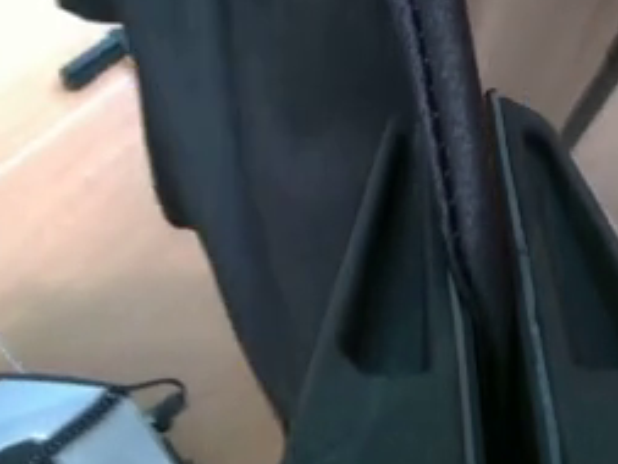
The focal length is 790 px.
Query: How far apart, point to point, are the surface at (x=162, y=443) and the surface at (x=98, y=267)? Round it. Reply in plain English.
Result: A straight line from the surface at (x=162, y=443) to the surface at (x=98, y=267) would be 0.4 meters long.
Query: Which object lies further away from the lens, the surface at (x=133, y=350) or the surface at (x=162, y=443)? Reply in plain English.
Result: Of the surface at (x=133, y=350) and the surface at (x=162, y=443), the one farther from the camera is the surface at (x=133, y=350).
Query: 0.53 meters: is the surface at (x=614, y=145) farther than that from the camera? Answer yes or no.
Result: Yes
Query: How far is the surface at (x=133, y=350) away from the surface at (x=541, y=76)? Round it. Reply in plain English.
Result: The distance from the surface at (x=133, y=350) to the surface at (x=541, y=76) is 0.8 meters.
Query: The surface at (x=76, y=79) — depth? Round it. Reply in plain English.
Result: Along the camera's viewing axis, the surface at (x=76, y=79) is 1.4 meters out.
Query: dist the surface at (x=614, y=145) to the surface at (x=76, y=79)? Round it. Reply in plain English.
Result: The actual distance between the surface at (x=614, y=145) and the surface at (x=76, y=79) is close to 0.9 meters.
